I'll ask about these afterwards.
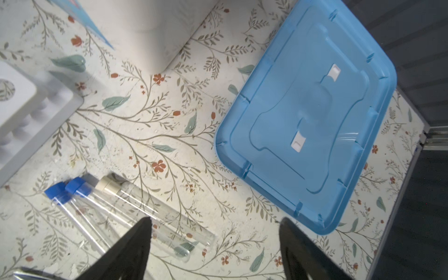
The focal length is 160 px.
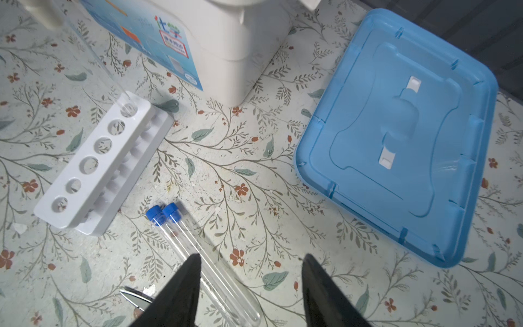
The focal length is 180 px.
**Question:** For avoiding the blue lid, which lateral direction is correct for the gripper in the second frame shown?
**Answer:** left

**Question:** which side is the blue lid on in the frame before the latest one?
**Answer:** right

